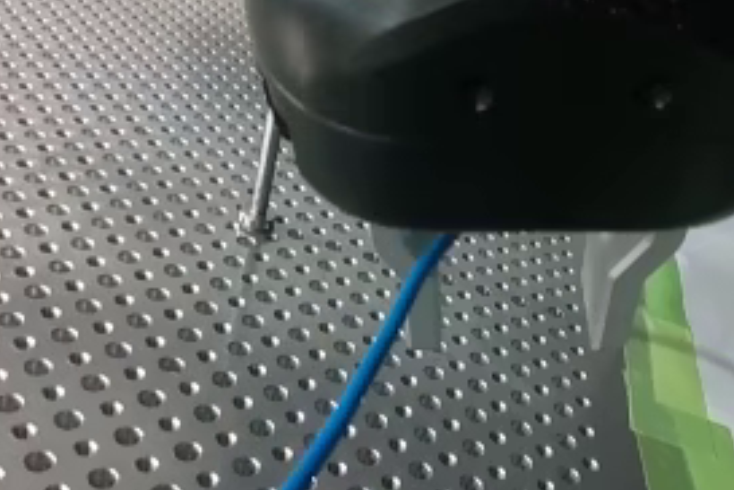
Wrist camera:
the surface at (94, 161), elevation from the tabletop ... 0 centimeters
